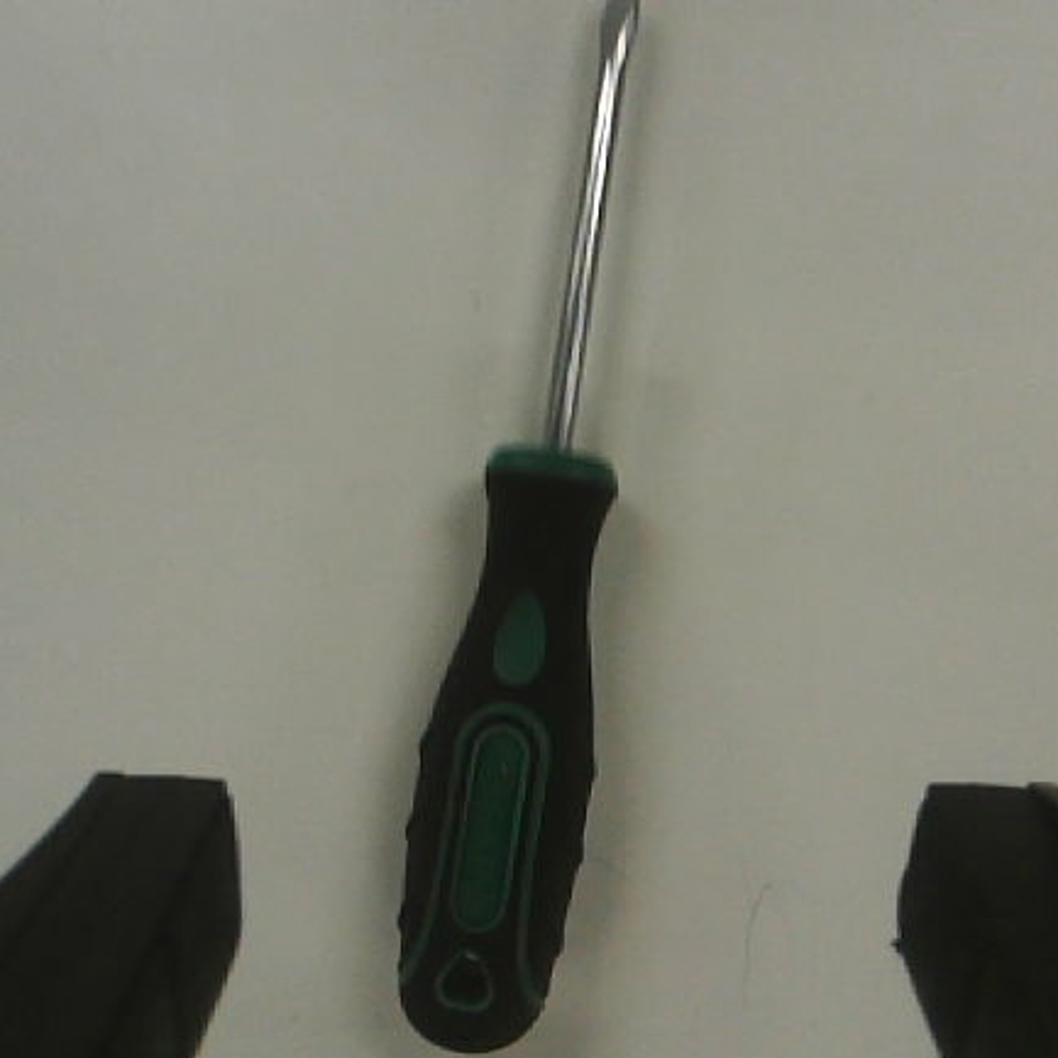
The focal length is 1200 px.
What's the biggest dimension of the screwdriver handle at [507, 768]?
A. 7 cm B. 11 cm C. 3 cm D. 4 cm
B

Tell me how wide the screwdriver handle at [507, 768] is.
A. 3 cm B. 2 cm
A

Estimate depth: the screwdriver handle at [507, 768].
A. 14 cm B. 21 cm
B

